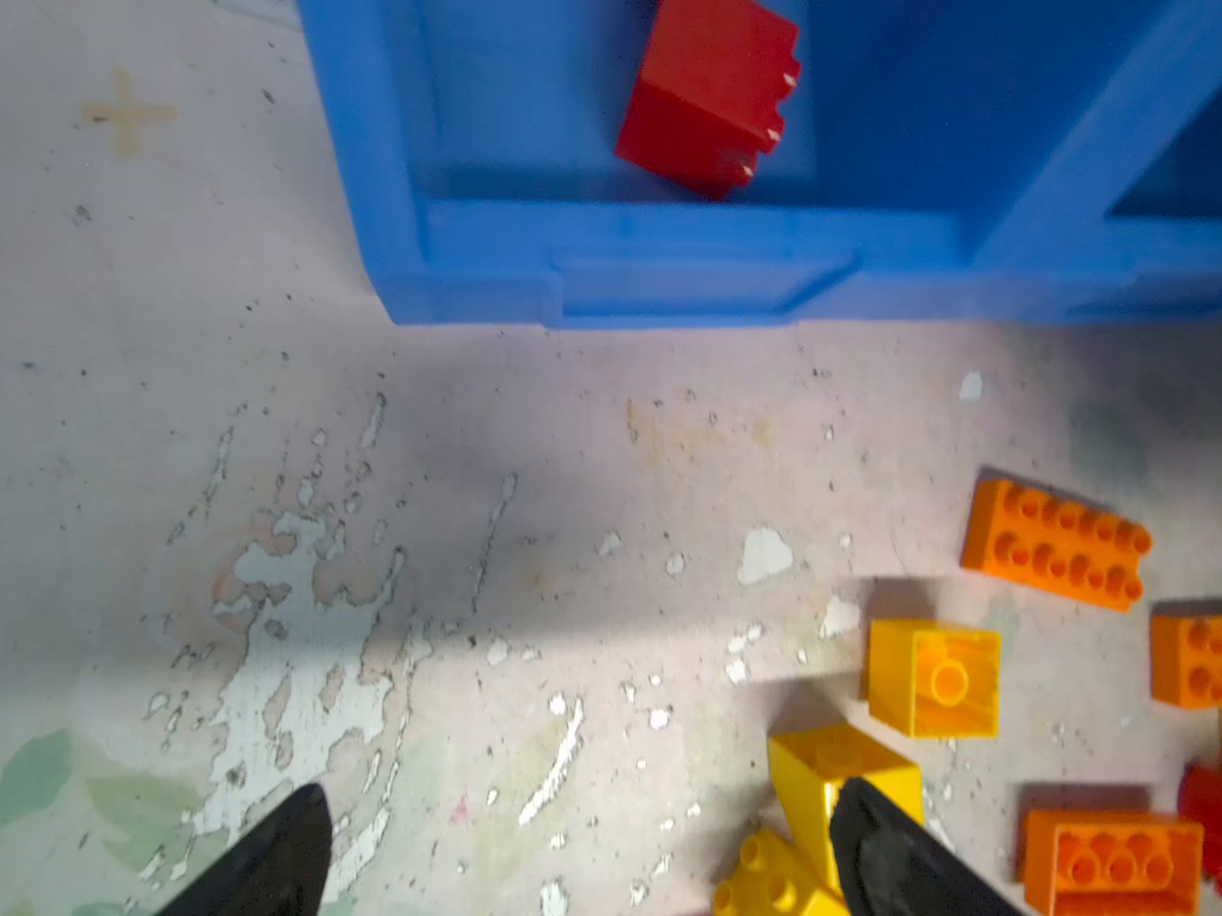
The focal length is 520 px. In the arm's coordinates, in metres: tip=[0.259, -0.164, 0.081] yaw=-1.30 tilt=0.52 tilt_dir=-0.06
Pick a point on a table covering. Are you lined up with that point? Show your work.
Table covering: pixel (100, 319)
Where the gripper would land: (541, 669)
Gap right in the picture ≈ -0.125 m
Gap up in the picture ≈ 0.099 m
Picture right, in the arm's axes = (cos(yaw), sin(yaw)) = (cos(-1.30), sin(-1.30)) = (0.267, -0.964)
Picture up, in the arm's axes = (-sin(yaw), cos(yaw)) = (0.964, 0.267)
Move = gap right * picture right + gap up * picture up = -0.125 * (0.267, -0.964) + 0.099 * (0.964, 0.267) = (0.062, 0.147) m
Target = tip + move = (0.259, -0.164) + (0.062, 0.147) = (0.321, -0.017) m
Length of the move = sqrt(0.062^2 + 0.147^2) = 0.160 m
Lined up (within 0.02 m)? 0.160 >= 0.02, so no
